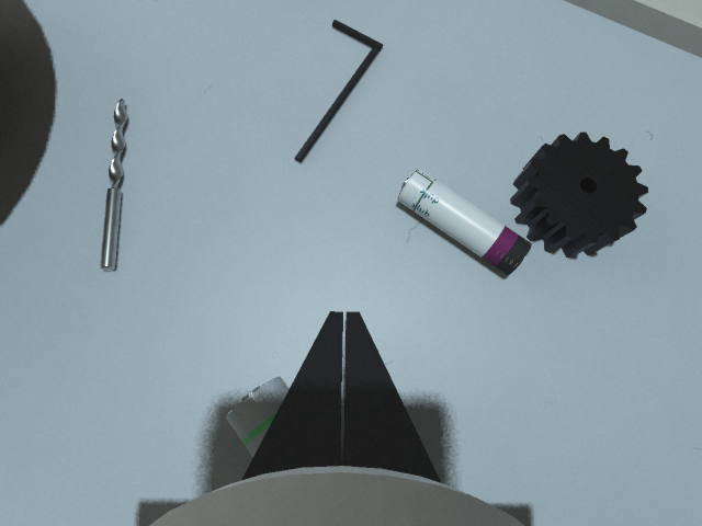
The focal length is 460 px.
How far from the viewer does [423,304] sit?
0.561 ft

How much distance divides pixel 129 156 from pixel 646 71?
22.1 cm

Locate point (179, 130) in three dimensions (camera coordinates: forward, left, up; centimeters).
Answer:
(18.7, 6.9, 5.3)

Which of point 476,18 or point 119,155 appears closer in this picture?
point 119,155

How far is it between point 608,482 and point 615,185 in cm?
10.3

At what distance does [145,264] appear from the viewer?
6.75 inches

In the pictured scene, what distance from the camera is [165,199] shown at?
178 mm

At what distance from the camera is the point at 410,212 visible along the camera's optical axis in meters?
0.181

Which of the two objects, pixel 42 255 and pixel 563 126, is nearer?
pixel 42 255

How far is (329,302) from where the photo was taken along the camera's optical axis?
170 mm

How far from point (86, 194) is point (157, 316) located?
5.7 centimetres

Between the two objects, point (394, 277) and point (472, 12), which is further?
point (472, 12)

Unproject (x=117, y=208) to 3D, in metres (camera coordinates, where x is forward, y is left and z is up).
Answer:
(0.173, 0.087, 0.020)

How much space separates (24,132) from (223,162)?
0.080 metres

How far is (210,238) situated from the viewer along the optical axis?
0.574ft

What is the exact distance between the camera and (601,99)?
19.7cm

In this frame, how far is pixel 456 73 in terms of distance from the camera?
198mm
